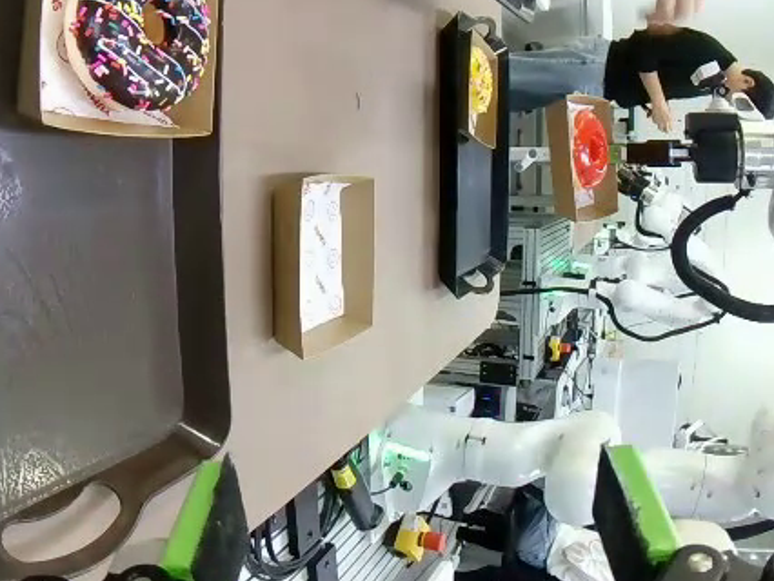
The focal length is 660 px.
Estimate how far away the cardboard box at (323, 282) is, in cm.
57.0
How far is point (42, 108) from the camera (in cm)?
28.1
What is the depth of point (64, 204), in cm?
31.4
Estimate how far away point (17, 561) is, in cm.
26.4
